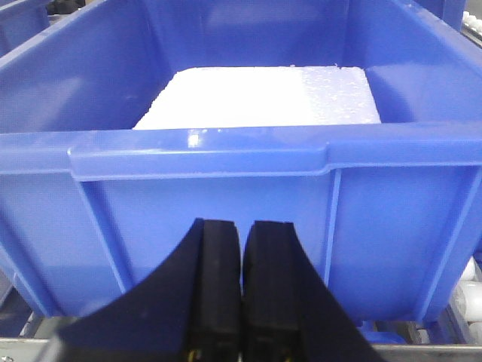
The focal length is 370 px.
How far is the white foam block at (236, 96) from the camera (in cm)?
41.8
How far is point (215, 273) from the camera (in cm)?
8.8
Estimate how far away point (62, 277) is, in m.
0.260
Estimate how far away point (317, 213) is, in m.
0.209
